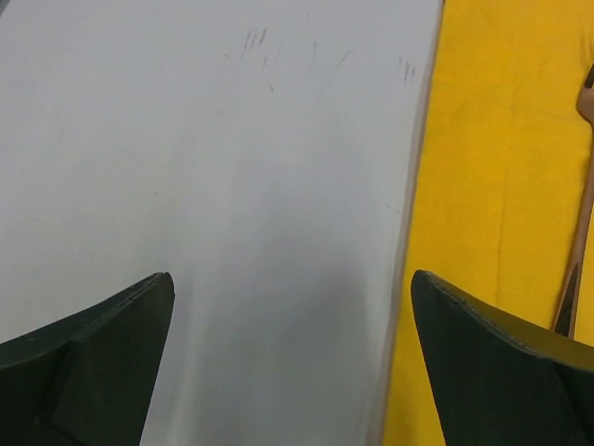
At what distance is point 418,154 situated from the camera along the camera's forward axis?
21.6 cm

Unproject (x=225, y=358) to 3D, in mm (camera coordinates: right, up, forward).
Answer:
(-30, -57, 174)

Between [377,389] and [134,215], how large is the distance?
138mm

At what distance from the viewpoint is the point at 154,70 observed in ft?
0.793

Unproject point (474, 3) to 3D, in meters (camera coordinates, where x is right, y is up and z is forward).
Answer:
(0.111, 0.137, 0.261)

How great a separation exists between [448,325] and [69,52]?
0.855ft

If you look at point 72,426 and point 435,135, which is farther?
point 435,135

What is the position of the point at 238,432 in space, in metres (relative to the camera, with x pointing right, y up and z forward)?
(-0.023, -0.083, 0.162)

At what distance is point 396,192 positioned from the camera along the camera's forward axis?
206 millimetres

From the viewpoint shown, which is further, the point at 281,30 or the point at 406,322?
the point at 281,30

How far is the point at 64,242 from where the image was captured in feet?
0.642

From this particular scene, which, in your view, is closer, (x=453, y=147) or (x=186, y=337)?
(x=186, y=337)

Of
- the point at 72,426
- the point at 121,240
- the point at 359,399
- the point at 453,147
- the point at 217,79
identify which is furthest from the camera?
the point at 217,79

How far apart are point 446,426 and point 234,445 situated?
0.085m

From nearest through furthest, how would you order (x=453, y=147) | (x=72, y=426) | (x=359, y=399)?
(x=72, y=426) < (x=359, y=399) < (x=453, y=147)

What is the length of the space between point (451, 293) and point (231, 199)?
12.0cm

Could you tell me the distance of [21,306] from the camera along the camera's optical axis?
183mm

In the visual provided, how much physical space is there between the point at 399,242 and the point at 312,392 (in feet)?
0.256

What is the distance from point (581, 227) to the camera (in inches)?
7.75

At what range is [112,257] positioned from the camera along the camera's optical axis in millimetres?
193

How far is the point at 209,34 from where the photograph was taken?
0.254 m

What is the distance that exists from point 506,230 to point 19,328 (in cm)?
22.7

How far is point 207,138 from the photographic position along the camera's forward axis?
22.1 cm
